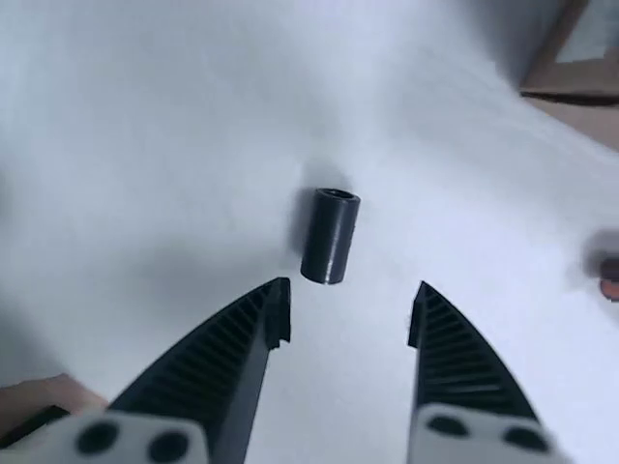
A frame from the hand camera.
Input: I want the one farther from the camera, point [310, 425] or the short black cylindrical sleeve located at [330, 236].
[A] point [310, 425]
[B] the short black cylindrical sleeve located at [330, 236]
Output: A
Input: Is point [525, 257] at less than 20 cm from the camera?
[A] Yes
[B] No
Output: A
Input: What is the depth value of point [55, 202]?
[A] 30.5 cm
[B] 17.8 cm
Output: B
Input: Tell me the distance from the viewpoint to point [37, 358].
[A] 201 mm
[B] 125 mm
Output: A
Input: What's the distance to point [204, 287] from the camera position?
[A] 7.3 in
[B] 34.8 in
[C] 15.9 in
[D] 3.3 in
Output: A
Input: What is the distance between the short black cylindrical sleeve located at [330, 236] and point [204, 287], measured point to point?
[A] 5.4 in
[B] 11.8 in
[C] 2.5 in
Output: C
